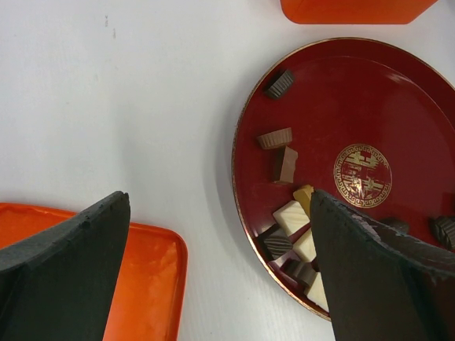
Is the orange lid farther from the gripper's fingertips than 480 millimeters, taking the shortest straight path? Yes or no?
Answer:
no
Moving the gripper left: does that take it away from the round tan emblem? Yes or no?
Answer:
yes
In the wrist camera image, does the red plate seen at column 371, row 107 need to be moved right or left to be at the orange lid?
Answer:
left
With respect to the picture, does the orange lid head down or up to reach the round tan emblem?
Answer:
up
